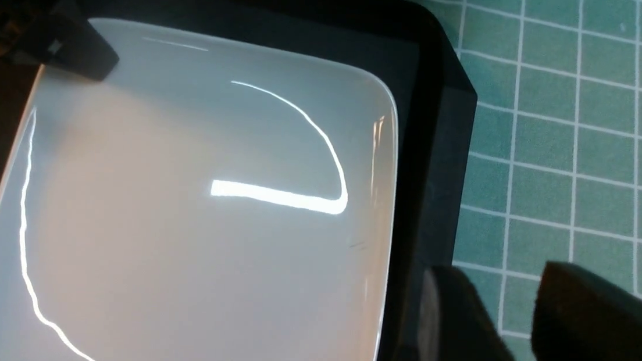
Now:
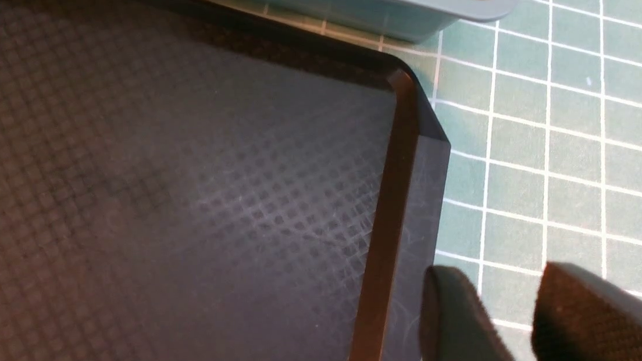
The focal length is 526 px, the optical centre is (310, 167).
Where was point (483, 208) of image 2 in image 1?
[510, 161]
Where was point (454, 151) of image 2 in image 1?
[480, 103]
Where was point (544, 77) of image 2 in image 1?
[574, 24]
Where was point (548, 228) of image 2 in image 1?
[578, 180]
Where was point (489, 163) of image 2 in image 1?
[517, 114]
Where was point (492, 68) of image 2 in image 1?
[520, 16]
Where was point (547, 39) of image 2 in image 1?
out of view
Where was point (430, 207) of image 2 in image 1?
[455, 160]
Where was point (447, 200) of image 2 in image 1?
[473, 153]
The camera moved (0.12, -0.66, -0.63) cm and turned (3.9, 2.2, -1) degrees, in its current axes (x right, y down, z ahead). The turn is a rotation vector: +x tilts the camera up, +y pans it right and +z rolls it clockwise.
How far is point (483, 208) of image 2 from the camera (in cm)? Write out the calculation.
Match in image 1: (510, 161)
Lens distortion: small
With the camera's turn undone = (510, 161) rotated by (-3.9, -2.2, 1) degrees = (487, 200)
Parallax in y = 200 - 208 = -8 px, too small to triangulate
Depth by eye ~ 39.6 cm
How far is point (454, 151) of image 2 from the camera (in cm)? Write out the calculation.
Match in image 1: (480, 103)
Lens distortion: small
With the camera's turn undone = (480, 103) rotated by (-3.9, -2.2, 1) degrees = (458, 142)
Parallax in y = 142 - 151 = -9 px, too small to triangulate
Depth by eye ~ 40.7 cm
